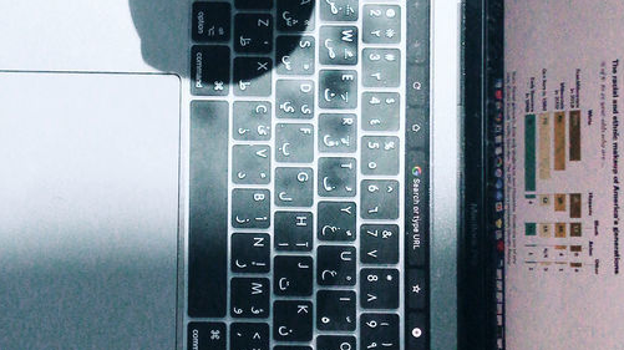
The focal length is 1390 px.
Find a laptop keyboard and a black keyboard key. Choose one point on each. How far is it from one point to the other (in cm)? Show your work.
Laptop keyboard: pixel (307, 244), depth ≈ 58.9 cm
Black keyboard key: pixel (208, 208), depth ≈ 58.9 cm
Gap across the image ≈ 4.5 cm
Depth gap = 58.9 − 58.9 = 0.0 cm
Distance = √(gap across the image² + depth gap²) = √(4.5² + 0.0²) = 4.5 cm
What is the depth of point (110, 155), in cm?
59.2
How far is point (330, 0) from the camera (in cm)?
59.0
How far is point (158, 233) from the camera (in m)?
0.588
